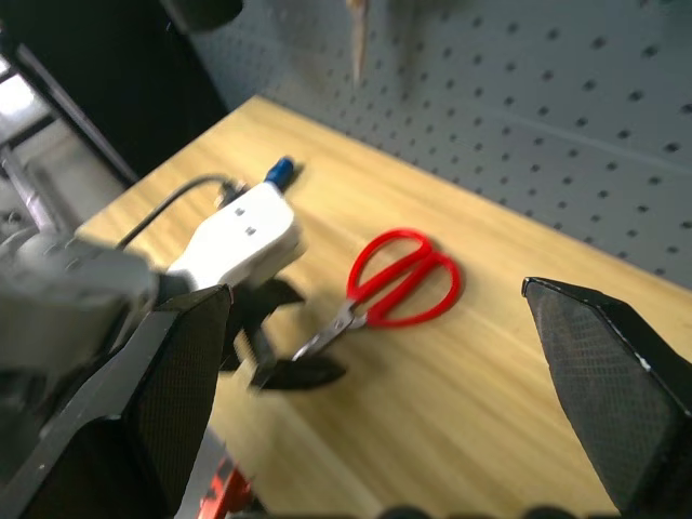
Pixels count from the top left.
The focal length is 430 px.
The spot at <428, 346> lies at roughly 308 mm from the camera.
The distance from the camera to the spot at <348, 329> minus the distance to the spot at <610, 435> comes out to 257 mm.
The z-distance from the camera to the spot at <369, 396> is 299 mm.
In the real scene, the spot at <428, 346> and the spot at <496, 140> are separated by 158 mm, point to point.
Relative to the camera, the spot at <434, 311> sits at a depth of 316 mm.
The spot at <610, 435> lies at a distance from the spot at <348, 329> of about 261 mm.
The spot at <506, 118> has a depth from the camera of 288 mm.
